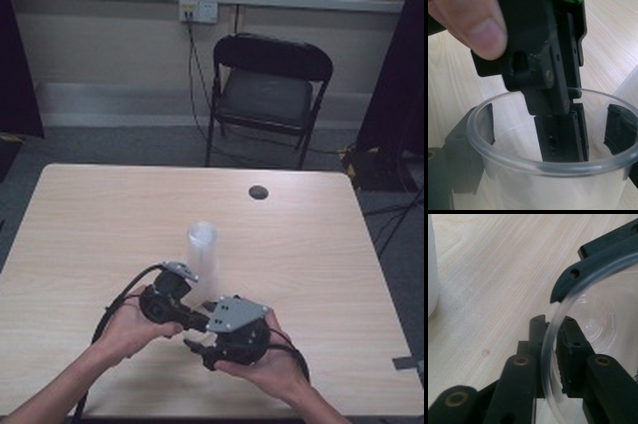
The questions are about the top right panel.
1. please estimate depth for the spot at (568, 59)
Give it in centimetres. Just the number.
11.3
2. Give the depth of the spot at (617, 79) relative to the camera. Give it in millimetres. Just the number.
277
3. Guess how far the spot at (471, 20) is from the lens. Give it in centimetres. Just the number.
6.8
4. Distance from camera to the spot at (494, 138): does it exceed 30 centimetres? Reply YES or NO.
NO
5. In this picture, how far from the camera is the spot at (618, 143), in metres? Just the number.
0.098
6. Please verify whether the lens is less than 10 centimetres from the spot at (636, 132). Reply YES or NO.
YES
